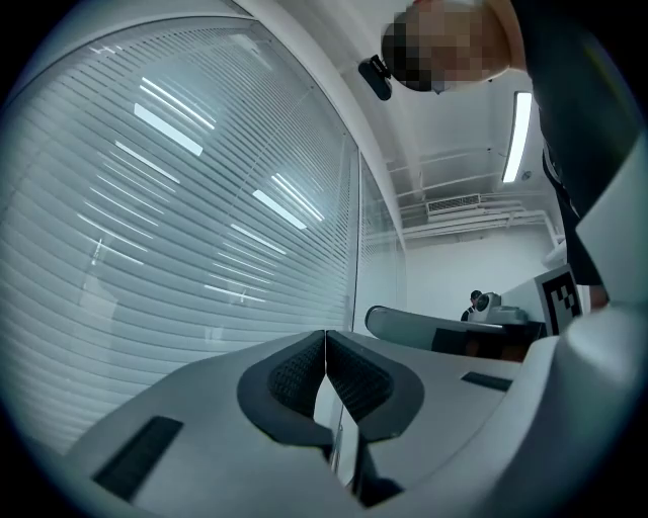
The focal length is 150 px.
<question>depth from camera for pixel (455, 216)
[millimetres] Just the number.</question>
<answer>1827</answer>
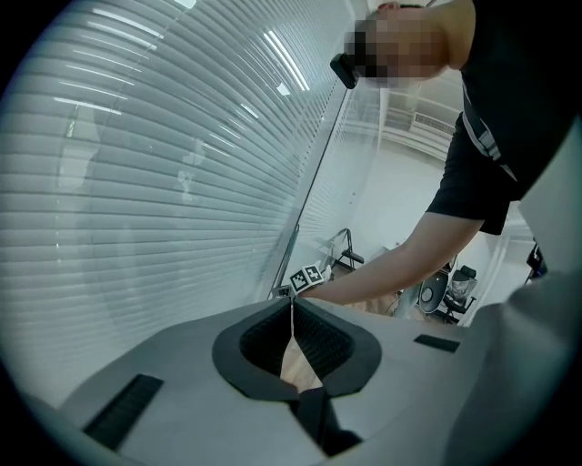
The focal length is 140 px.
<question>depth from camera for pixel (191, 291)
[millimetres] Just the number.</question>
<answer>254</answer>
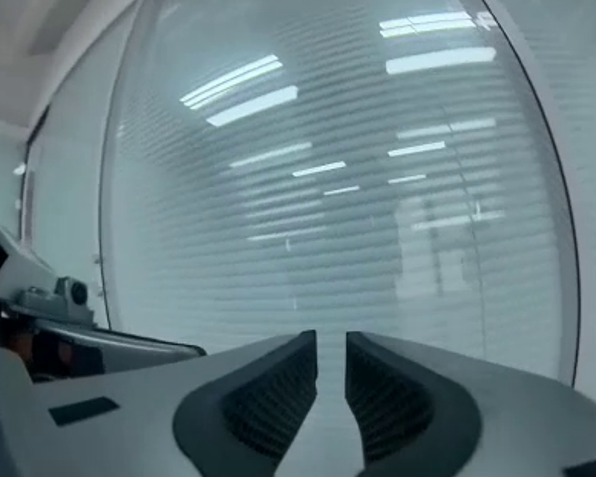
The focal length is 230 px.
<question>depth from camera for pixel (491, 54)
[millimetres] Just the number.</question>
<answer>226</answer>
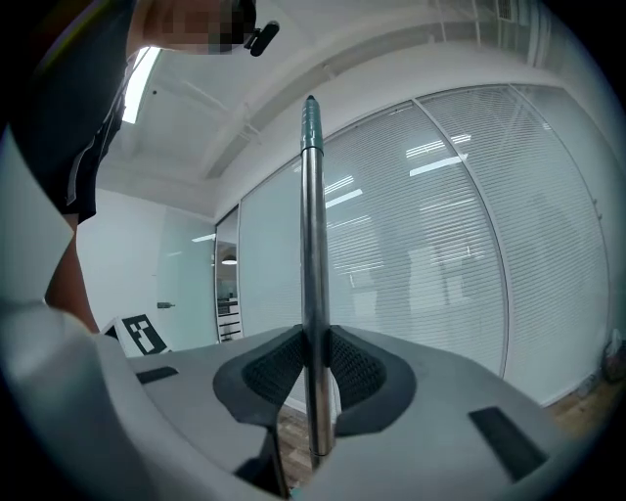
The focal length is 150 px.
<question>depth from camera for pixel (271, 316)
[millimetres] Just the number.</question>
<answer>1090</answer>
